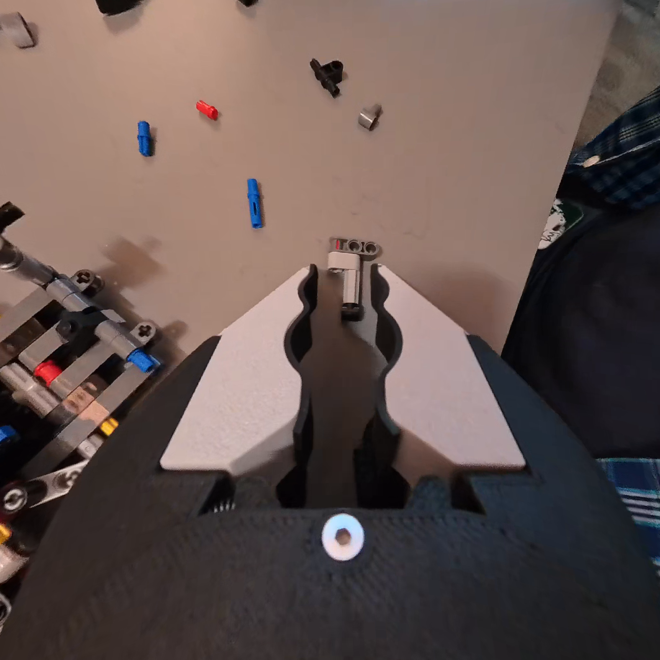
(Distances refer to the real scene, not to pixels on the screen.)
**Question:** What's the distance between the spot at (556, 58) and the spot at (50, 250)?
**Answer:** ~31.8 cm

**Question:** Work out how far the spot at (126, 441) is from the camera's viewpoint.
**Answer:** It's 7.1 cm away.

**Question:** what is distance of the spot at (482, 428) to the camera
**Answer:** 6.9 cm.

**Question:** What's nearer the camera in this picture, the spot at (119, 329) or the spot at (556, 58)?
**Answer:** It looks like the spot at (119, 329) is nearer.

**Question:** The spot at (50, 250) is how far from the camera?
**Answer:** Around 14.6 cm.

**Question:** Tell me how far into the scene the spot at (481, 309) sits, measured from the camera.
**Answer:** Close to 16.6 cm.

